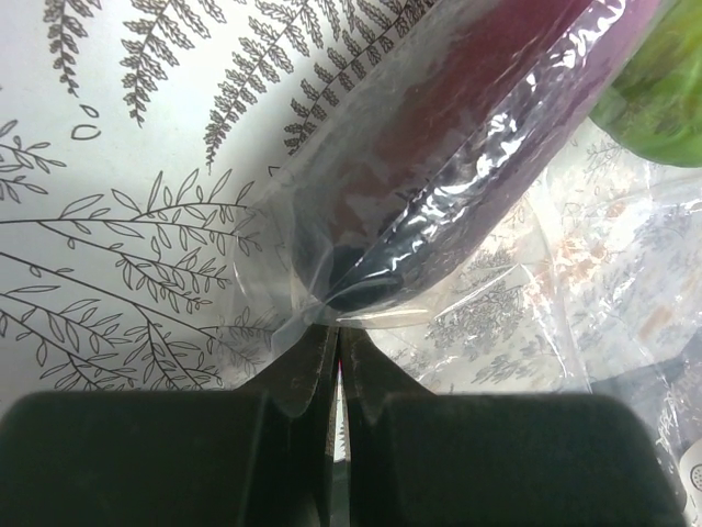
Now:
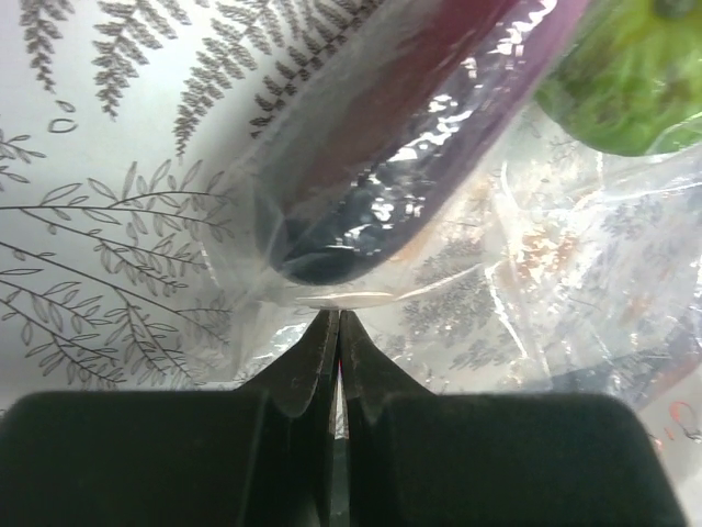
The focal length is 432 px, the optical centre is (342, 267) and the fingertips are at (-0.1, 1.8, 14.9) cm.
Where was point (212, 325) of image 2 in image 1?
[235, 342]
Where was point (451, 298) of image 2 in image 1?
[477, 311]
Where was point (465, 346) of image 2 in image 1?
[488, 360]
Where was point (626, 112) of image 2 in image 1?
[689, 121]
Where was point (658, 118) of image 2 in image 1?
out of view
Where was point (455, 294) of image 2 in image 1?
[482, 307]
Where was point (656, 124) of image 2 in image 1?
out of view
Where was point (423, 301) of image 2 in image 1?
[450, 315]
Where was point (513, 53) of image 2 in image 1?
[578, 65]
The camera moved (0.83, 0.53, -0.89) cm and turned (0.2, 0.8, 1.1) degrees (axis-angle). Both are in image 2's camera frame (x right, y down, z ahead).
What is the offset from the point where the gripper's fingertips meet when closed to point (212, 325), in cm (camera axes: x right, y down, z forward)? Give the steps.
In image 1: (235, 342)
Lens distortion: small
With the camera's turn undone = (235, 342) rotated by (-0.2, -0.8, -1.1) degrees = (230, 346)
Parallax in y = 346 - 325 = 21 px
Pixels from centre = 346 - 267 = 79 px
Depth = (focal length * move down - pixels from centre * move ahead) / parallax = (432 * 0.53 - 79 * (-0.89)) / 21 = (228.96 - (-70.31)) / 21 = 299.27 / 21 = 14.3 cm
Right of the camera = (x - centre x) * depth / focal length = (212 - 342) * 14.3 / 432 = -4.3 cm
Down from the camera = (y - centre y) * depth / focal length = (325 - 267) * 14.3 / 432 = 1.9 cm
From the fingertips = (right, down, depth) - fingertips = (-4.3, 1.9, 14.3) - (-0.1, 1.8, 14.9) = (-4.2, 0.1, -0.6) cm
Between the fingers? maybe
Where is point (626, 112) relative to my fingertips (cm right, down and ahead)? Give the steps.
In image 1: (689, 121)
Lens distortion: small
With the camera's turn undone = (689, 121) rotated by (-0.2, -0.8, -1.1) degrees = (676, 118)
Parallax in x = 676 - 626 = 50 px
Pixels from centre = 676 - 342 = 334 px
Depth = (focal length * move right - pixels from centre * move ahead) / parallax = (432 * 0.83 - 334 * (-0.89)) / 50 = (358.56 - (-297.26)) / 50 = 655.82 / 50 = 13.1 cm
Right of the camera ≈ 8.8 cm
Down from the camera ≈ -4.8 cm
From the fingertips = (right, down, depth) - fingertips = (8.8, -4.8, 13.1) - (-0.1, 1.8, 14.9) = (8.9, -6.6, -1.8) cm
Between the fingers? no
